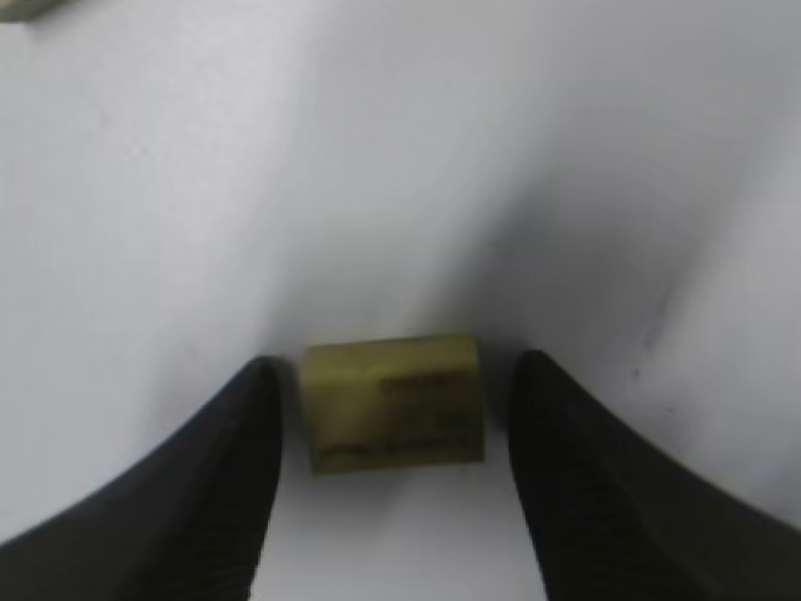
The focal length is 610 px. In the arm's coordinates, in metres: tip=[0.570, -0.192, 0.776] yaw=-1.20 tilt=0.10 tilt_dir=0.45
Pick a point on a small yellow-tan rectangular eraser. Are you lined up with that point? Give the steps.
Small yellow-tan rectangular eraser: pixel (394, 401)
Where the gripper would land: (396, 406)
Error right in the picture ≈ 0.000 m
Error up in the picture ≈ 0.009 m
Picture right, in the arm's axes = (cos(yaw), sin(yaw)) = (cos(-1.20), sin(-1.20)) = (0.362, -0.932)
Picture up, in the arm's axes = (-sin(yaw), cos(yaw)) = (0.932, 0.362)
Move = error right * picture right + error up * picture up = 0.000 * (0.362, -0.932) + 0.009 * (0.932, 0.362) = (0.008, 0.003) m
Goal = tip + move = (0.570, -0.192) + (0.008, 0.003) = (0.578, -0.189) m
Length of the move = sqrt(0.008^2 + 0.003^2) = 0.009 m
Lined up (within 0.02 m)? 0.009 < 0.02, so yes
